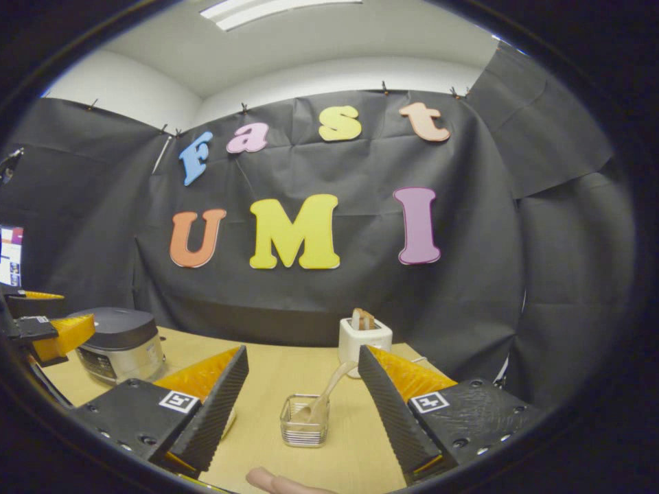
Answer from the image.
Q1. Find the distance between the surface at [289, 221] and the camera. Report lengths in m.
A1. Approximately 0.837 m

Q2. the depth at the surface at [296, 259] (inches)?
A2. Approximately 31.8 in

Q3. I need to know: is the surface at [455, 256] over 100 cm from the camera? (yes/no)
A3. No

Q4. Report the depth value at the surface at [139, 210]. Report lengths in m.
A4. Approximately 0.986 m

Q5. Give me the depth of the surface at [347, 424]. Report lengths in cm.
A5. Approximately 31.0 cm

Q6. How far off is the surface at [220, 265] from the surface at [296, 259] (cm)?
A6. Approximately 33.8 cm

